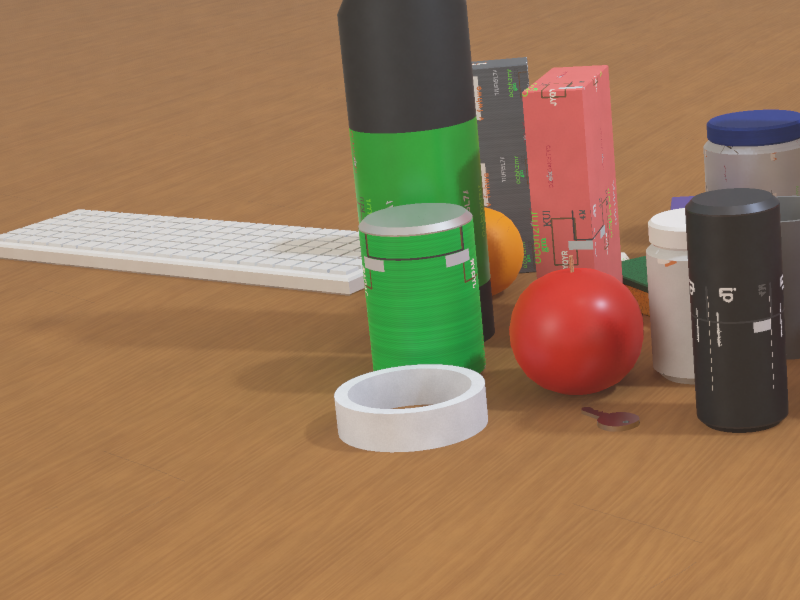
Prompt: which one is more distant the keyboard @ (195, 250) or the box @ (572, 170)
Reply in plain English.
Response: That's the keyboard.

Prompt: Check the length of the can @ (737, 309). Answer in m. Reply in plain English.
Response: It's about 0.140 m long.

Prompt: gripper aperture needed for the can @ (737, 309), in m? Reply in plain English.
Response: It measures about 0.052 m.

